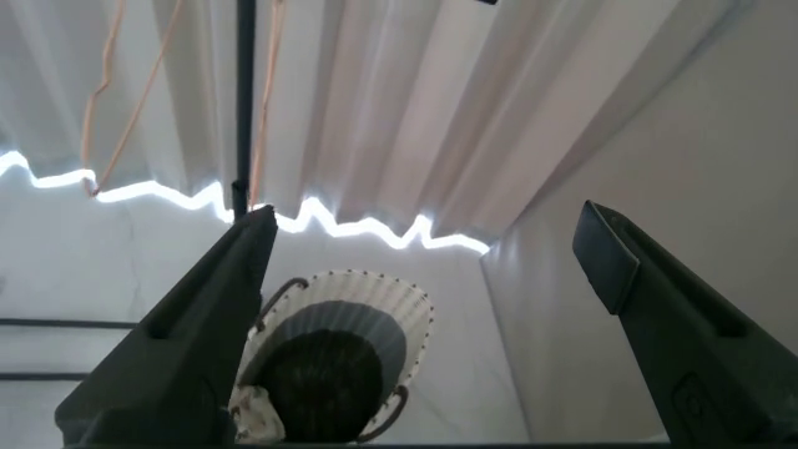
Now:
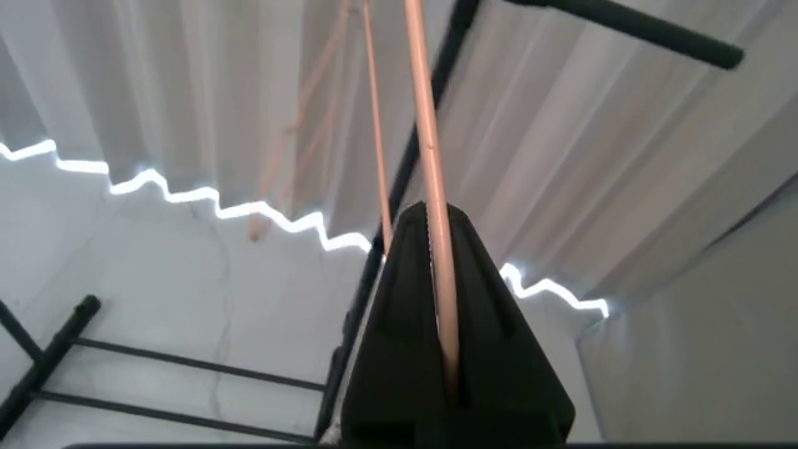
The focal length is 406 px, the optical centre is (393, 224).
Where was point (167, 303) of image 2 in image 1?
[54, 297]
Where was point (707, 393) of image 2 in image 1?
[589, 307]
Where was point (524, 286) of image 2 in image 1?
[432, 236]
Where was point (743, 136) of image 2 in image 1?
[599, 69]
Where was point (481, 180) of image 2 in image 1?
[372, 133]
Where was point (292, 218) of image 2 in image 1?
[190, 194]
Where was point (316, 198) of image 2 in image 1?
[210, 170]
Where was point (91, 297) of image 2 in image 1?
out of view
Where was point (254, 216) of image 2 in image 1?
[150, 198]
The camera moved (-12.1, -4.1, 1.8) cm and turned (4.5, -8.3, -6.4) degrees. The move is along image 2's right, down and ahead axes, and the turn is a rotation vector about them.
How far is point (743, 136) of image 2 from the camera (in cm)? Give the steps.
Same point in image 1: (599, 69)
Lens distortion: too large to triangulate
Estimated depth ≈ 92.3 cm
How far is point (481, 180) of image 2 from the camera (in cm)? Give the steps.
Same point in image 1: (372, 133)
Lens distortion: small
With the camera's turn undone = (372, 133) rotated by (-4.5, 8.3, 6.4) degrees = (439, 167)
Parallax in x = 439 - 481 = -42 px
Pixels from centre = 439 - 393 = 46 px
Depth = (focal length × move right - pixels from centre × move ahead) / parallax = (406 × (-12.1) - 46 × 1.8) / (-42) = (-4912.6 - 82.8) / (-42) = -4995.4 / (-42) = 118.9 cm
